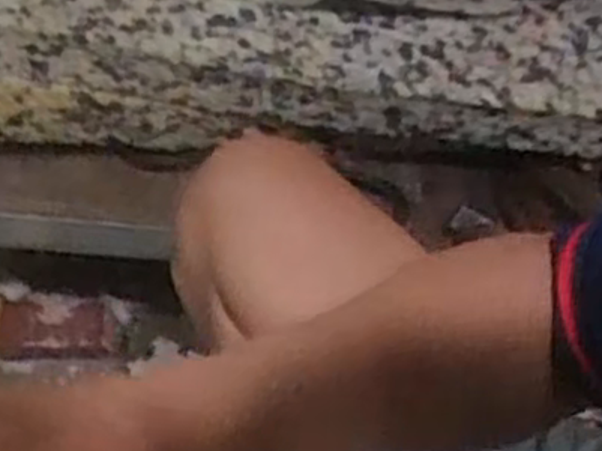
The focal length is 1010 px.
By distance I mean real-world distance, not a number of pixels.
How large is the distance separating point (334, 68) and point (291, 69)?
0.036 metres

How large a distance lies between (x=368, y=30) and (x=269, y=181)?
29.8 centimetres

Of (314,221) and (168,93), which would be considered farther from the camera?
(168,93)

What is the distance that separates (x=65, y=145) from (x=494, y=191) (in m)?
0.385

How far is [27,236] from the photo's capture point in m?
0.858

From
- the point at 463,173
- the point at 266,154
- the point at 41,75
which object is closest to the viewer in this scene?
the point at 266,154

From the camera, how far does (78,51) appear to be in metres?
0.804

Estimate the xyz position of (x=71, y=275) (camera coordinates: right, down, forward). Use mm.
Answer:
(-228, 50, 992)

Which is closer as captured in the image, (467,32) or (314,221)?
(314,221)

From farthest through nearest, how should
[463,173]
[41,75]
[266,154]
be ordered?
[463,173] > [41,75] > [266,154]

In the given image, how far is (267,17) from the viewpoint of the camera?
0.863 m

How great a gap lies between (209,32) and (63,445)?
2.047 ft

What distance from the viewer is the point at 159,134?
2.859ft

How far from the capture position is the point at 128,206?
0.862 m

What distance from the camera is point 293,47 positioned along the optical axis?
33.06 inches

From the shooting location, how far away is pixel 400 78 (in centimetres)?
83.6

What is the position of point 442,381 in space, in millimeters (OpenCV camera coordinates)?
(49, 55, 362)

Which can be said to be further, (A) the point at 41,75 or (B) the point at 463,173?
(B) the point at 463,173

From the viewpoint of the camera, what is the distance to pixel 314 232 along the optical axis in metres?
0.626

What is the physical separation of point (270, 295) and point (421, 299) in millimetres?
269

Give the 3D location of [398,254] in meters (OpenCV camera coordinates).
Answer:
(0.061, 0.018, 0.644)

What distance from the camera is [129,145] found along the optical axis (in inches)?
34.76

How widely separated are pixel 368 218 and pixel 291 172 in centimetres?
5.8
